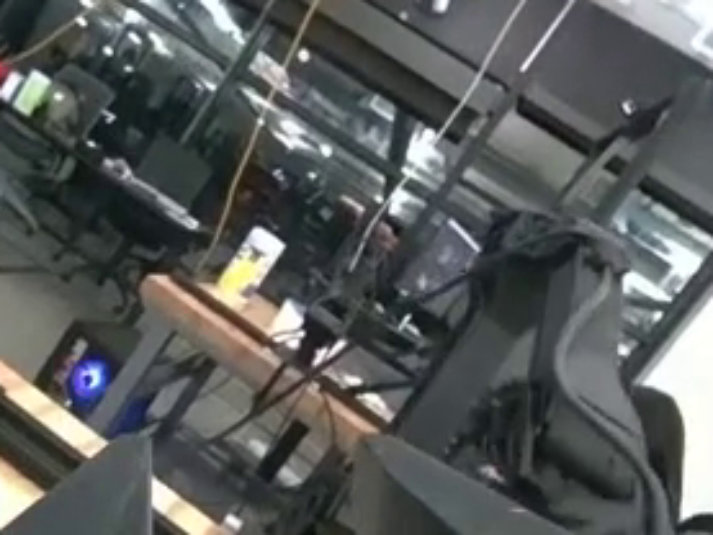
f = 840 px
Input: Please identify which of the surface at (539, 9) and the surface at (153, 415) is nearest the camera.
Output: the surface at (153, 415)
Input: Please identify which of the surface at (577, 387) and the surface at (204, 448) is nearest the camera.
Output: the surface at (577, 387)
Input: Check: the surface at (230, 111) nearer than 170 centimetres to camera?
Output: nope
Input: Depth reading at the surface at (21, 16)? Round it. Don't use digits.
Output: four hundred eighteen centimetres
